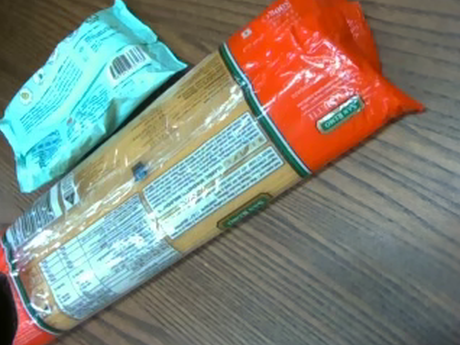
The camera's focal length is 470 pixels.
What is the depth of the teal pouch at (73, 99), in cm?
31.8
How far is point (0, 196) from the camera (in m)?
0.355
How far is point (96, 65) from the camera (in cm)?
29.8
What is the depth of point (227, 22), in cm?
29.5
